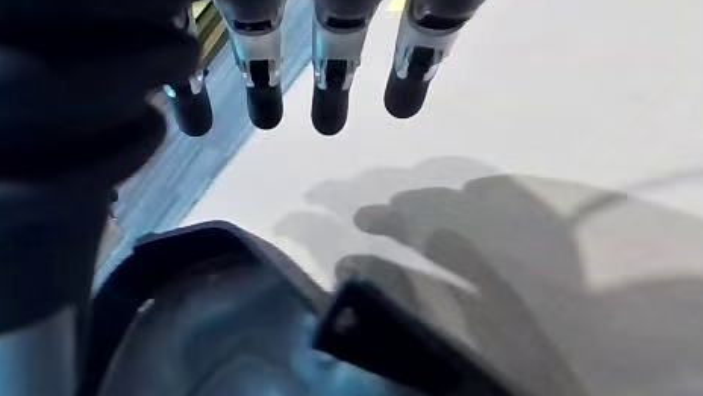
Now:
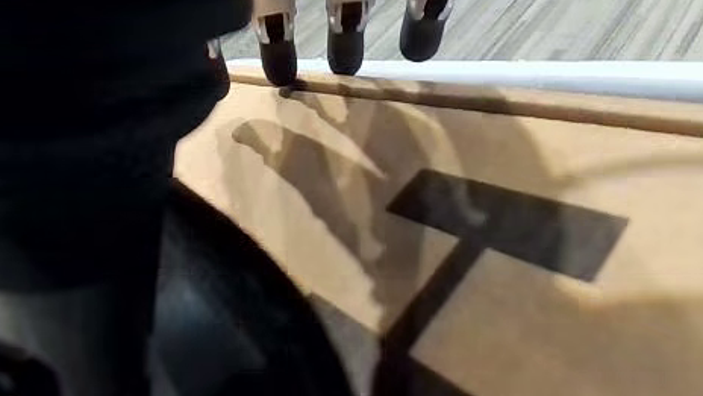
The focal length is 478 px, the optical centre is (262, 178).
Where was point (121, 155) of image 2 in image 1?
on the gripper
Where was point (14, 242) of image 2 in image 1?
on the gripper
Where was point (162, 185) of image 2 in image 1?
on the gripper
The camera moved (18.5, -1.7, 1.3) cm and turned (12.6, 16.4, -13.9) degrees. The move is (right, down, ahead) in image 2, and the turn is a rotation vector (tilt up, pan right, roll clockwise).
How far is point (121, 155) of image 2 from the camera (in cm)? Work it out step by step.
In image 1: it moves with the camera, so can't triangulate
Depth by eye ≈ 6.0 cm
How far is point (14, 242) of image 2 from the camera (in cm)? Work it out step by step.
In image 1: it moves with the camera, so can't triangulate
Depth by eye ≈ 6.2 cm
